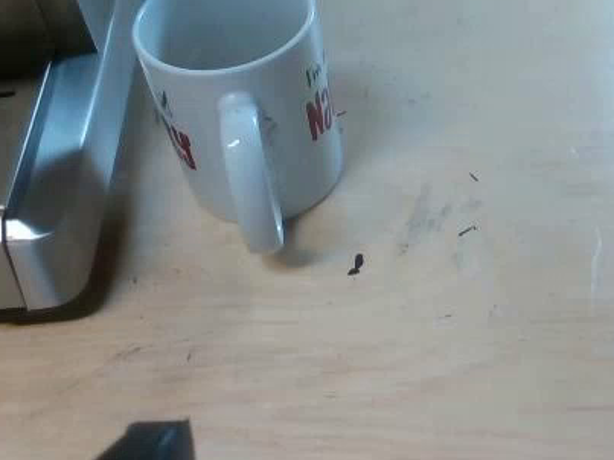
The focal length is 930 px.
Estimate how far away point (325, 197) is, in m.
0.469
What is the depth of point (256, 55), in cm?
46.4
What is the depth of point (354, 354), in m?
0.406
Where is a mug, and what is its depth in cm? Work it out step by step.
Position in the image: (224, 37)
Endpoints: (167, 135), (327, 78)
Size in pixels = √((327 − 167)² + (135 − 78)²) = 170 px
Actual size ≈ 7.7 cm
Distance from the camera = focal length × actual size ÷ size in pixels = 930 × 7.7 ÷ 170 = 42.1 cm
